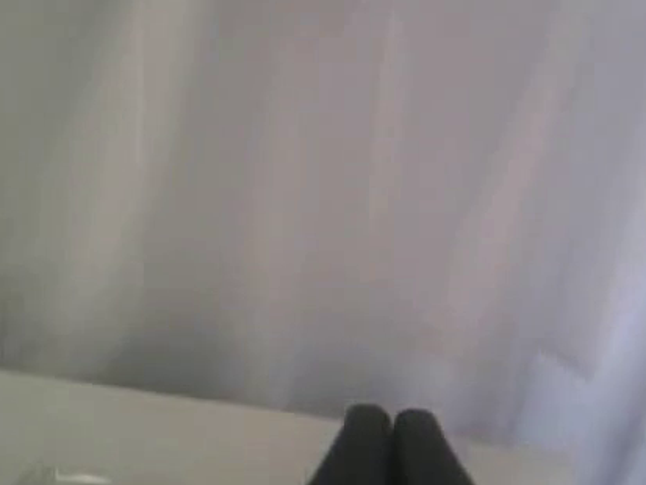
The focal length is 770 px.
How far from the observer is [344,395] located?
931 mm

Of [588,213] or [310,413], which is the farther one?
[310,413]

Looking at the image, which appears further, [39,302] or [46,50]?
[39,302]

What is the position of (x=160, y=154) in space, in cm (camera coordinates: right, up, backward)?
(-16.6, 9.0, -81.3)

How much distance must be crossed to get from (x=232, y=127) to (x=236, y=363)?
0.294m

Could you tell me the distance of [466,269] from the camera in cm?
83.7

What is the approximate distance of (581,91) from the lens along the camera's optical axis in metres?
0.726

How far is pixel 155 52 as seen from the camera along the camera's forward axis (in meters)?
0.762

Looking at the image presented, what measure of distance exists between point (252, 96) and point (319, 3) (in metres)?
0.114

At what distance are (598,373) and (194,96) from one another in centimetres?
54.4

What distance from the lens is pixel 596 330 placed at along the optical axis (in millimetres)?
852

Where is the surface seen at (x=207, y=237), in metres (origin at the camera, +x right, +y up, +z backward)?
(-0.125, 0.006, -0.854)

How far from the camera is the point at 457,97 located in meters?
0.744

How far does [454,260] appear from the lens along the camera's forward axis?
32.80 inches

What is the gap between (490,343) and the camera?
0.877m

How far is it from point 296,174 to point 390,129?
0.361ft

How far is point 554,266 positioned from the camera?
823 mm

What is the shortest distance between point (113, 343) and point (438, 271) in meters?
0.394

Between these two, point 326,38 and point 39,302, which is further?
point 39,302

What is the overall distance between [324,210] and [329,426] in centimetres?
25.0

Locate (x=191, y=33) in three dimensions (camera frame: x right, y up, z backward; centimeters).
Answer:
(-12.3, 19.7, -74.9)
